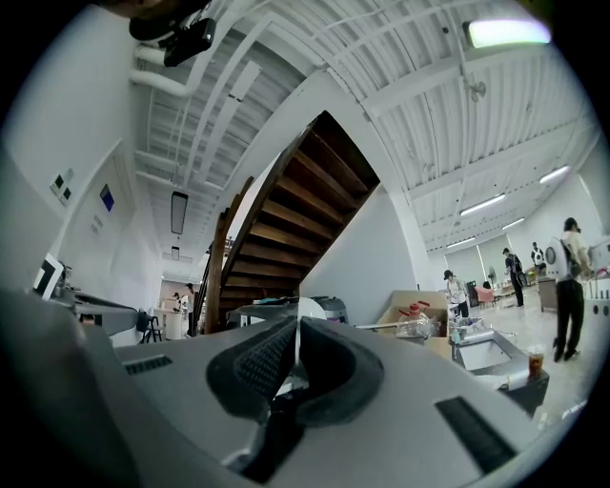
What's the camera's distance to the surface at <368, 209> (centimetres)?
182.2cm
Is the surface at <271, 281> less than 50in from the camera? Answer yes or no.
No
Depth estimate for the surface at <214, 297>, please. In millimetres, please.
1548mm
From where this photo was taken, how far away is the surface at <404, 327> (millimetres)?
832mm
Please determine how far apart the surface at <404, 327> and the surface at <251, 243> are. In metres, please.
1.653m
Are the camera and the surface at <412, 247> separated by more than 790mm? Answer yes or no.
Yes
